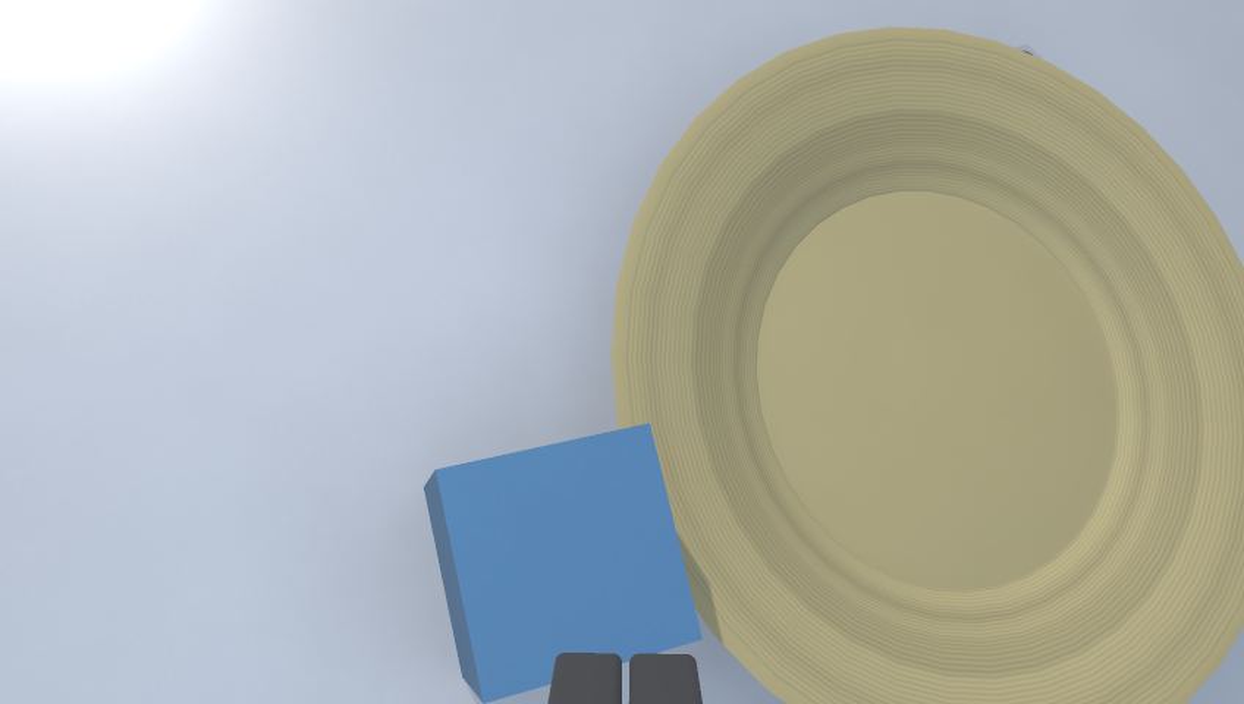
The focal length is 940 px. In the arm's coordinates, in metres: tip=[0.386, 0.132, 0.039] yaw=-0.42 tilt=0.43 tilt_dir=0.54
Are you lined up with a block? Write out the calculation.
Block: at (559, 558)
Spot straight below the gripper: (580, 673)
Gap right in the picture ≈ -0.004 m
Gap up in the picture ≈ 0.019 m
Picture right, in the arm's axes = (cos(yaw), sin(yaw)) = (cos(-0.42), sin(-0.42)) = (0.913, -0.408)
Picture up, in the arm's axes = (-sin(yaw), cos(yaw)) = (0.408, 0.913)
Move = gap right × picture right + gap up × picture up = -0.004 × (0.913, -0.408) + 0.019 × (0.408, 0.913) = (0.004, 0.019) m
New position = tip + move = (0.386, 0.132) + (0.004, 0.019) = (0.390, 0.151) m
Length of the move = √(0.004² + 0.019²) = 0.019 m
Lined up (within 0.02 m)? 0.019 < 0.02, so yes
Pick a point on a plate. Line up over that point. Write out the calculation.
Plate: at (941, 382)
Spot straight below the gripper: (580, 673)
Gap right in the picture ≈ 0.095 m
Gap up in the picture ≈ 0.061 m
Picture right, in the arm's axes = (cos(yaw), sin(yaw)) = (cos(-0.42), sin(-0.42)) = (0.913, -0.408)
Picture up, in the arm's axes = (-sin(yaw), cos(yaw)) = (0.408, 0.913)
Move = gap right × picture right + gap up × picture up = 0.095 × (0.913, -0.408) + 0.061 × (0.408, 0.913) = (0.112, 0.017) m
New position = tip + move = (0.386, 0.132) + (0.112, 0.017) = (0.498, 0.149) m
Length of the move = √(0.112² + 0.017²) = 0.113 m
Lined up before moving (within 0.02 m)? 0.113 ≥ 0.02, so no
